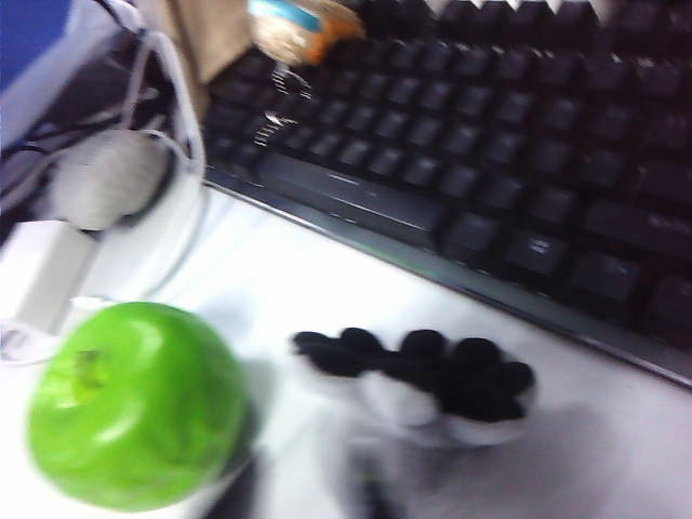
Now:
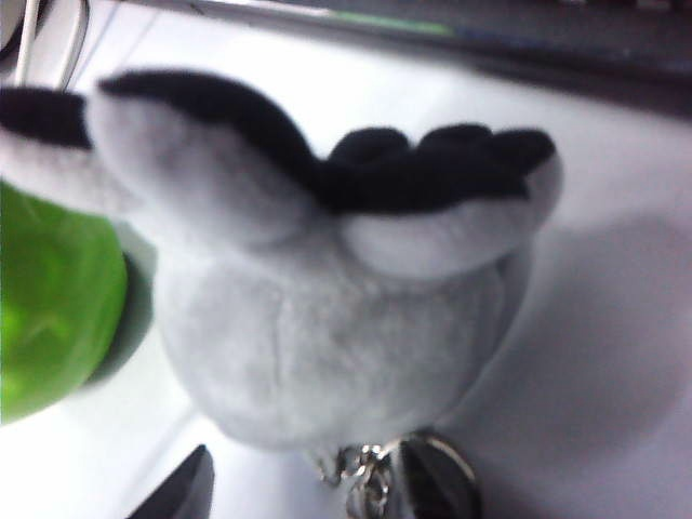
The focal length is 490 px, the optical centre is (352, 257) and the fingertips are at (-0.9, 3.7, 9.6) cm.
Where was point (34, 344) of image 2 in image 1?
[207, 453]
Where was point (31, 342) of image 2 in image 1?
[207, 452]
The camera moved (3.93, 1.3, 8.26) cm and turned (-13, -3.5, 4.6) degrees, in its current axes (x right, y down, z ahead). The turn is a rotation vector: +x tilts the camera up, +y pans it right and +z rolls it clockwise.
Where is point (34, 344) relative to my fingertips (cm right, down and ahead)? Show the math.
Same point in image 1: (207, 453)
Lens distortion: small
Without the rotation = (207, 453) rotated by (13, 3.5, -4.6) degrees = (258, 340)
Disparity in x = 258 - 34 = 224 px
Pixels from centre = 258 - 352 = -94 px
Depth = (focal length * move right - pixels from centre * move ahead) / disparity = (490 * 3.93 - (-94) * 8.26) / 224 = (1925.7 - (-776.44)) / 224 = 2702.14 / 224 = 12.1 cm
Right of the camera = (x - centre x) * depth / focal length = (34 - 352) * 12.1 / 490 = -7.9 cm
Down from the camera = (y - centre y) * depth / focal length = (344 - 257) * 12.1 / 490 = 2.1 cm
From the fingertips = (right, down, depth) - fingertips = (-7.9, 2.1, 12.1) - (-0.9, 3.7, 9.6) = (-7.0, -1.6, 2.5) cm
If I closed now, would that point be between the fingertips? no
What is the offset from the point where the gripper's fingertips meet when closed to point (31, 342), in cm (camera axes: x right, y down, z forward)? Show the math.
Same point in image 1: (207, 452)
Lens distortion: small
Without the rotation = (207, 452) rotated by (13, 3.5, -4.6) degrees = (257, 339)
Disparity in x = 257 - 31 = 226 px
Pixels from centre = 257 - 352 = -95 px
Depth = (focal length * move right - pixels from centre * move ahead) / disparity = (490 * 3.93 - (-95) * 8.26) / 226 = (1925.7 - (-784.7)) / 226 = 2710.4 / 226 = 12.0 cm
Right of the camera = (x - centre x) * depth / focal length = (31 - 352) * 12.0 / 490 = -7.9 cm
Down from the camera = (y - centre y) * depth / focal length = (342 - 257) * 12.0 / 490 = 2.1 cm
From the fingertips = (right, down, depth) - fingertips = (-7.9, 2.1, 12.0) - (-0.9, 3.7, 9.6) = (-7.0, -1.6, 2.4) cm
If I closed now, would that point be between the fingertips? no
